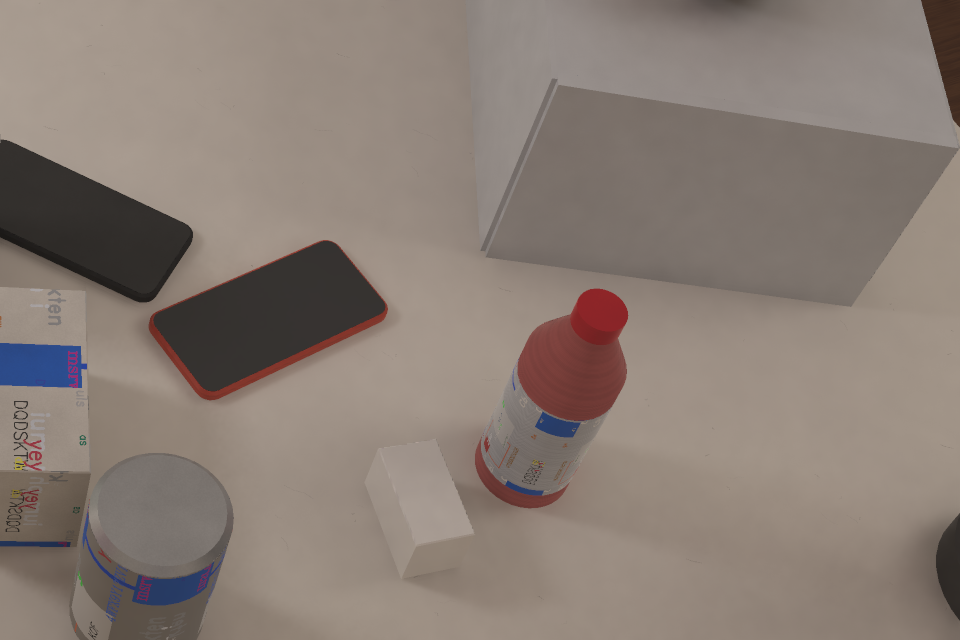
i wonder if the bottle @ (554, 403) is wider than 1 in
Write 1 for yes and 0 for no. Answer: 1
What's the z-distance of the can @ (150, 550) from the camera? Round it. Answer: It's roughly 38 in from the lens.
